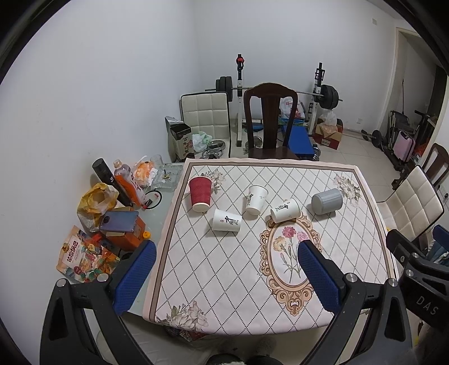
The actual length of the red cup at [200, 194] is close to one hundred thirty-four millimetres.
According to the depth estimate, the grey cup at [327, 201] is five hundred thirty-one millimetres from the camera.
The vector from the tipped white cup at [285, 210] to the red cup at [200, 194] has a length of two hundred ninety-nine millimetres.
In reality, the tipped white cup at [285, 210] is sixty-one millimetres wide.
